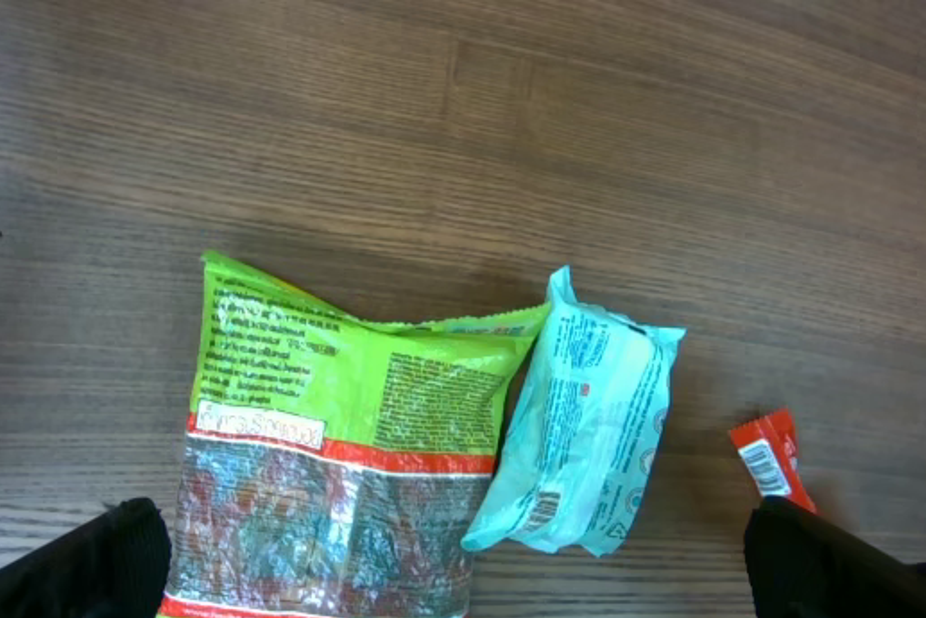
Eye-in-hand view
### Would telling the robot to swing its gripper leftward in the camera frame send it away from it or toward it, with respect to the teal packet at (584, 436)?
away from it

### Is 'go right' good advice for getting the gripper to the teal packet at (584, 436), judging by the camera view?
yes

